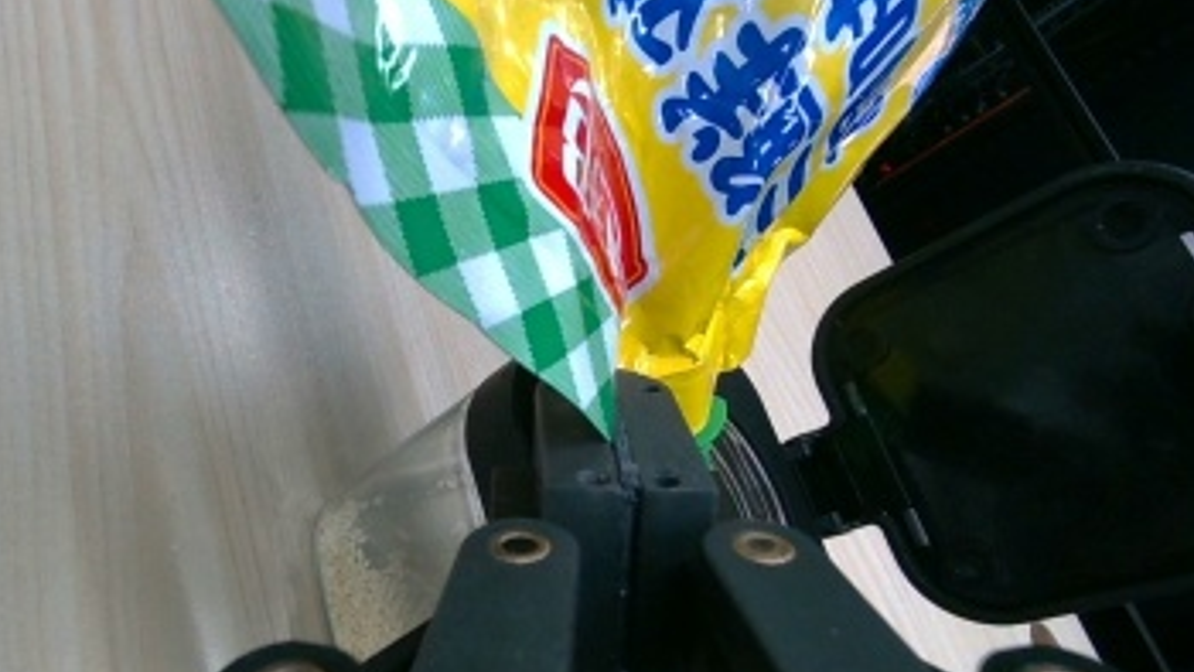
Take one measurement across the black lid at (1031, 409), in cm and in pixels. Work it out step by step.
Actual size ≈ 7.9 cm
Endpoints: (1031, 199), (1031, 615)
Apparent size = 615 - 199 = 416 px
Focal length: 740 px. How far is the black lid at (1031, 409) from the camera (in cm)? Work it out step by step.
Distance from the camera = focal length * actual size / apparent size = 740 * 7.9 / 416 = 14.1 cm
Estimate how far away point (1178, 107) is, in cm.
158.0
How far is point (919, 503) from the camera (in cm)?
15.3
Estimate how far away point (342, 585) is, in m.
0.159
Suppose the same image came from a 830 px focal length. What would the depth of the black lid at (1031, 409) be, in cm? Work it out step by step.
Distance from the camera = focal length * actual size / apparent size = 830 * 7.9 / 416 = 15.8 cm
